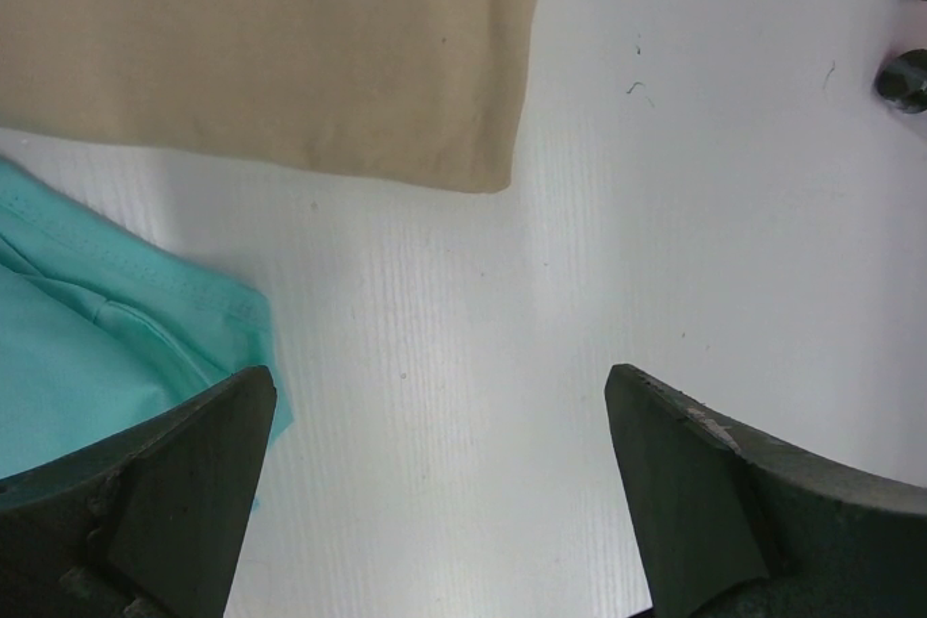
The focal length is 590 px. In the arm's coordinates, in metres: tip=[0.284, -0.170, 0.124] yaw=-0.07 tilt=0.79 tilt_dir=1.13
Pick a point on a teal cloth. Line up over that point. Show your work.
Teal cloth: pixel (12, 371)
Going straight down, the gripper lands at: (350, 309)
Offset right in the picture ≈ -0.118 m
Offset up in the picture ≈ -0.009 m
Picture right, in the arm's axes = (cos(yaw), sin(yaw)) = (cos(-0.07), sin(-0.07)) = (0.998, -0.070)
Picture up, in the arm's axes = (-sin(yaw), cos(yaw)) = (0.070, 0.998)
Move = offset right * picture right + offset up * picture up = -0.118 * (0.998, -0.070) + (-0.009) * (0.070, 0.998) = (-0.118, -0.001) m
New position = tip + move = (0.284, -0.170) + (-0.118, -0.001) = (0.166, -0.171) m
Length of the move = sqrt((-0.118)^2 + (-0.001)^2) = 0.118 m
Already lined up (within 0.02 m)? 0.118 >= 0.02, so no
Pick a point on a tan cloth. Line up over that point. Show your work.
Tan cloth: pixel (269, 60)
Going straight down, the gripper lands at: (350, 309)
Offset right in the picture ≈ -0.030 m
Offset up in the picture ≈ 0.095 m
Picture right, in the arm's axes = (cos(yaw), sin(yaw)) = (cos(-0.07), sin(-0.07)) = (0.998, -0.070)
Picture up, in the arm's axes = (-sin(yaw), cos(yaw)) = (0.070, 0.998)
Move = offset right * picture right + offset up * picture up = -0.030 * (0.998, -0.070) + 0.095 * (0.070, 0.998) = (-0.023, 0.097) m
New position = tip + move = (0.284, -0.170) + (-0.023, 0.097) = (0.261, -0.073) m
Length of the move = sqrt((-0.023)^2 + 0.097^2) = 0.100 m
Already lined up (within 0.02 m)? 0.100 >= 0.02, so no
